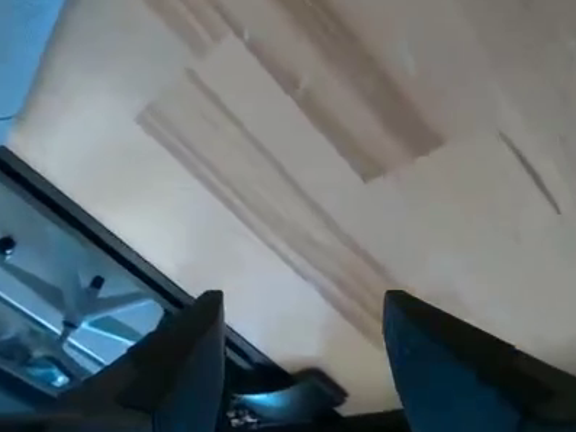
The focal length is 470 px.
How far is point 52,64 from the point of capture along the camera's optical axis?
132 mm

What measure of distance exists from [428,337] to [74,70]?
117 millimetres

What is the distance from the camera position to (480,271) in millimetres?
153

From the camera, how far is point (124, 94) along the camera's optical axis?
5.31 inches

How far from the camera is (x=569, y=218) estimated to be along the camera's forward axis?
13.3cm

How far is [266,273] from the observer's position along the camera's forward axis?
177 millimetres

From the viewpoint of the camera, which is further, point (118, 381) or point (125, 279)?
point (125, 279)

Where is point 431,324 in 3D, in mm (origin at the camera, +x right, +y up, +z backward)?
(26, -20, -86)

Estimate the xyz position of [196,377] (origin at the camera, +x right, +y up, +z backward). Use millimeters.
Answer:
(-15, -26, -74)

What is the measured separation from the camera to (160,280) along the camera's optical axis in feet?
0.637

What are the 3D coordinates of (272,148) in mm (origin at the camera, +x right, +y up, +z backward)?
(-5, 19, -137)

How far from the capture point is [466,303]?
165mm

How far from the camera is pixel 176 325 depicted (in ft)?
0.267

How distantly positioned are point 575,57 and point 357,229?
0.073 meters

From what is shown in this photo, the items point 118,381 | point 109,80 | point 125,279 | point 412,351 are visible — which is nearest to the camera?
point 118,381

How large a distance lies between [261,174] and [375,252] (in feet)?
0.152

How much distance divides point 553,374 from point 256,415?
7.86 inches

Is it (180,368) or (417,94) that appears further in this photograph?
(417,94)

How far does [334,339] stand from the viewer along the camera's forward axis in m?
0.197

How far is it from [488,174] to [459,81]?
0.095ft

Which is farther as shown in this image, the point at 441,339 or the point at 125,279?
the point at 125,279

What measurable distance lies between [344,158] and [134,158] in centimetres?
6.8

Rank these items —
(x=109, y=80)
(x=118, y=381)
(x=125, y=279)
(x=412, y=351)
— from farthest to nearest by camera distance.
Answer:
1. (x=125, y=279)
2. (x=109, y=80)
3. (x=412, y=351)
4. (x=118, y=381)
